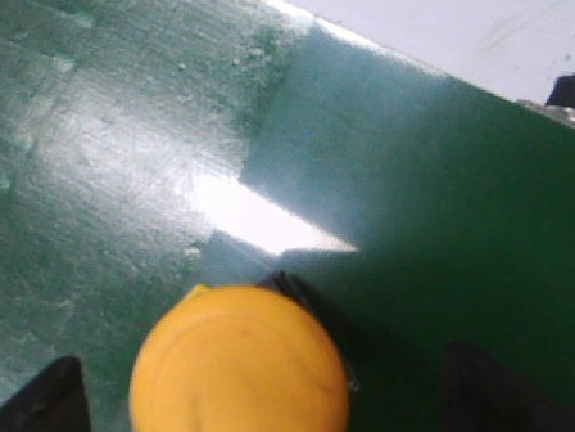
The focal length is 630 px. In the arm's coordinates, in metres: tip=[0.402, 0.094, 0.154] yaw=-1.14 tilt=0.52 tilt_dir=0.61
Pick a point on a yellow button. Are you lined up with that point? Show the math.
Yellow button: pixel (240, 383)
Where the gripper would land: (273, 400)
Gap right in the image ≈ -0.006 m
Gap up in the image ≈ 0.004 m
Image right, in the arm's axes = (cos(yaw), sin(yaw)) = (cos(-1.14), sin(-1.14)) = (0.418, -0.909)
Image up, in the arm's axes = (-sin(yaw), cos(yaw)) = (0.909, 0.418)
Move = gap right · image right + gap up · image up = -0.006 · (0.418, -0.909) + 0.004 · (0.909, 0.418) = (0.001, 0.007) m
New position = tip + move = (0.402, 0.094) + (0.001, 0.007) = (0.403, 0.101) m
Distance to move = √(0.001² + 0.007²) = 0.007 m
Lined up (within 0.02 m)? 0.007 < 0.02, so yes
